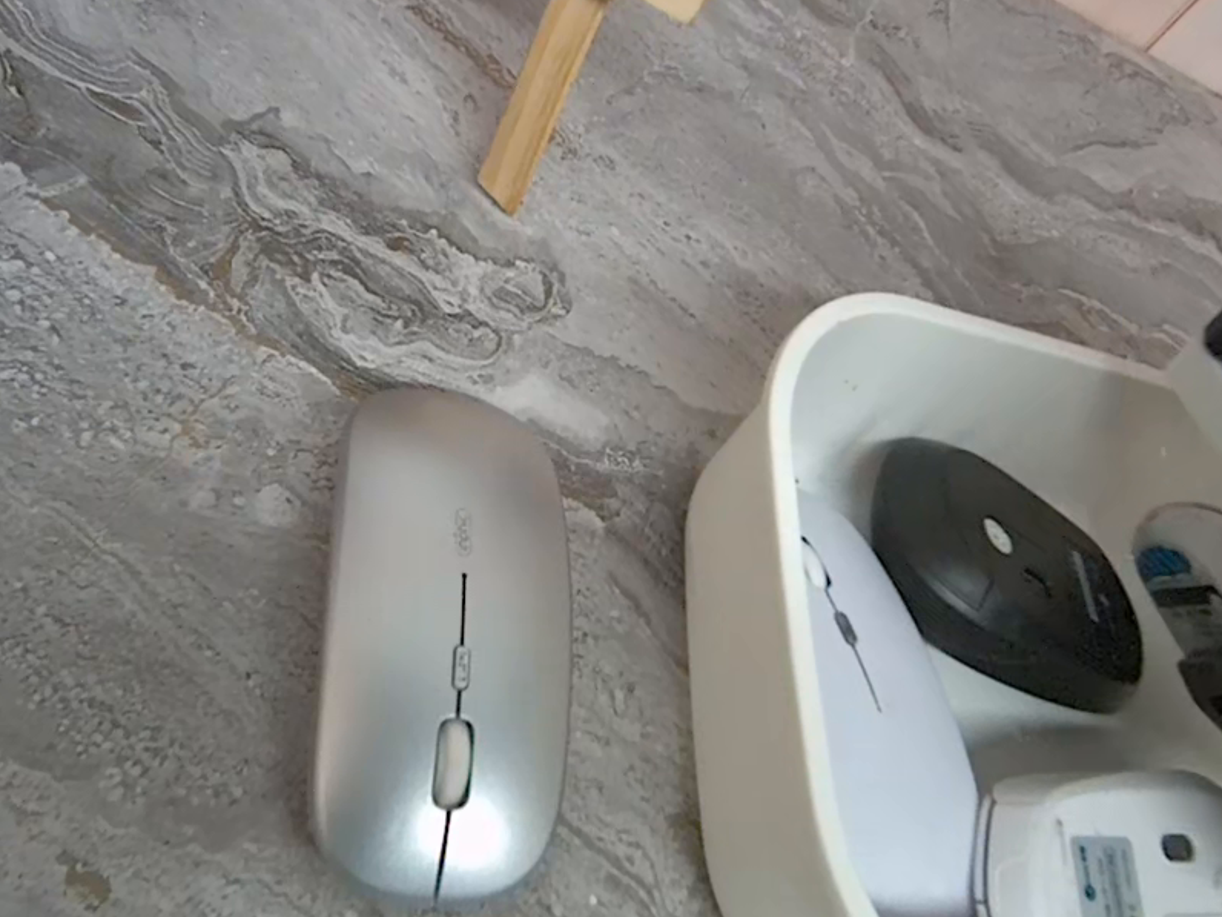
Can you estimate how wide the silver mouse actually is?
5.4cm.
The silver mouse — depth?
21.8cm.
